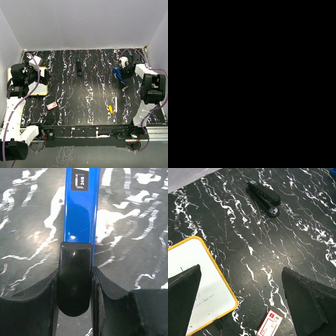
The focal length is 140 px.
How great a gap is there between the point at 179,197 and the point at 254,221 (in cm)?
29.7

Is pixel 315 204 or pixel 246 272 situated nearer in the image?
pixel 246 272

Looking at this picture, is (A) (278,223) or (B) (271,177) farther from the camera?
(B) (271,177)

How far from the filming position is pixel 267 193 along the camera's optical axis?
1.368 feet

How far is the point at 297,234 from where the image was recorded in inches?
17.60

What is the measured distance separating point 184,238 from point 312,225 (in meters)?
0.423

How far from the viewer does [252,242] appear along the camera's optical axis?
0.436m

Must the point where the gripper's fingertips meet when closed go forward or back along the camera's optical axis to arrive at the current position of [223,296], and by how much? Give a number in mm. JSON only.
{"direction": "forward", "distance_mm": 186}

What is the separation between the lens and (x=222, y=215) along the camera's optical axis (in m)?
0.468

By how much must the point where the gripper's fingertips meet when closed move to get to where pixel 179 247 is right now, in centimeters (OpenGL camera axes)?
(-14.4, 2.9, -13.8)

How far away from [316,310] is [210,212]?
46.4 cm

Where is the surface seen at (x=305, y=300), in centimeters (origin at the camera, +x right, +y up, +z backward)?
(3.6, -3.3, -9.4)

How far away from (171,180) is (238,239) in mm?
343

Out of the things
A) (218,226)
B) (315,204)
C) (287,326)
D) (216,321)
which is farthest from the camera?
(315,204)

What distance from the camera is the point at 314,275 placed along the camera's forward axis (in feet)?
1.332

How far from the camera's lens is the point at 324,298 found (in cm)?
7.3

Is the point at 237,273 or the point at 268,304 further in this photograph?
the point at 237,273

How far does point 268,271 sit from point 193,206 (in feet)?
1.135

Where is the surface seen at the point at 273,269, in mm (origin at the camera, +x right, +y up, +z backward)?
(63, -51, -410)

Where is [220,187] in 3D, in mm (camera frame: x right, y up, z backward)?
(-121, 244, -507)

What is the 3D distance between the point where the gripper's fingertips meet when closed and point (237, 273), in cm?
26.1

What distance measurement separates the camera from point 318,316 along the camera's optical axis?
79 millimetres

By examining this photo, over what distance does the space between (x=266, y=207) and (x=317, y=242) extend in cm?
19.6

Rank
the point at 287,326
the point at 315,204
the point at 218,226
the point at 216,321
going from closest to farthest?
the point at 216,321 → the point at 287,326 → the point at 218,226 → the point at 315,204

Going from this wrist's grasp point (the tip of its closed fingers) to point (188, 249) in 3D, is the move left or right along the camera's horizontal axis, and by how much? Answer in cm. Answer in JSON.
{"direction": "left", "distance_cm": 12.7}

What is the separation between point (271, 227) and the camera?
454mm

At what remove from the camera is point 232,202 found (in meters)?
0.485
